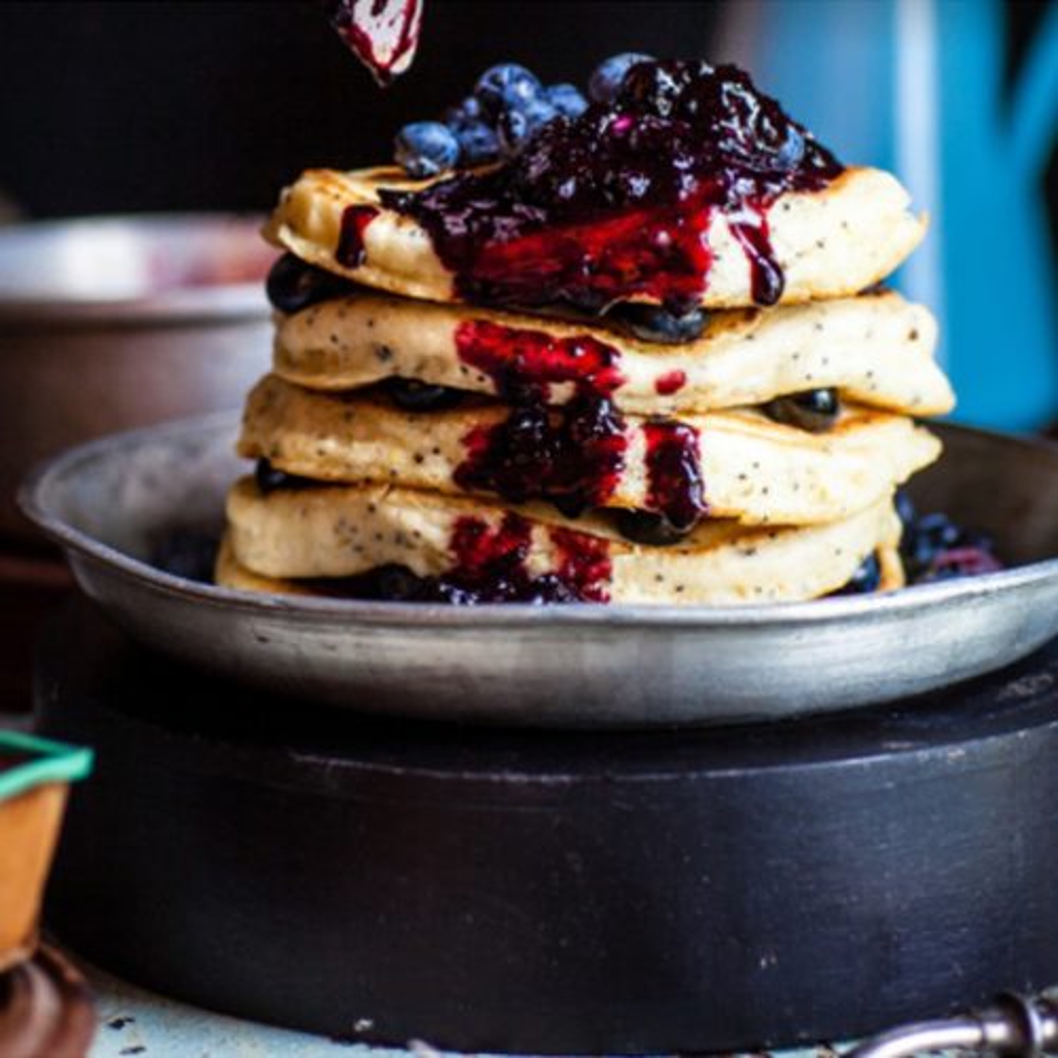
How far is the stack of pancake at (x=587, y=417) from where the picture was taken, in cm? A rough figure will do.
49 cm

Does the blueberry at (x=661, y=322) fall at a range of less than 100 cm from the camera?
yep

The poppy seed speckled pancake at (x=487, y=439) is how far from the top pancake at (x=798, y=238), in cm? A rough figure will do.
6 cm

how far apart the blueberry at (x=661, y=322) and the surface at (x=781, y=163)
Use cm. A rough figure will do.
4 cm

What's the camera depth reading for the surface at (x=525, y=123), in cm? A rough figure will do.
53 cm

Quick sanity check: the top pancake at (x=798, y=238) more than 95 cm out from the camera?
nope

